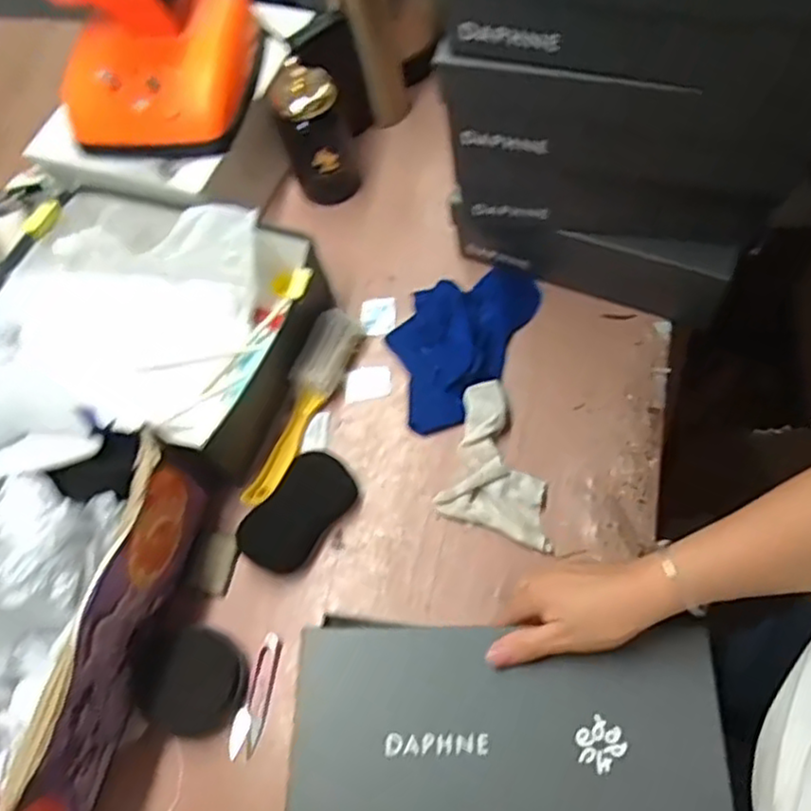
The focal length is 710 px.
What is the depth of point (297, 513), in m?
0.677
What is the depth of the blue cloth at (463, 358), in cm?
74.9
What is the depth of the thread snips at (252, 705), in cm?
63.5
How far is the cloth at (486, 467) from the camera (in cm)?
69.6
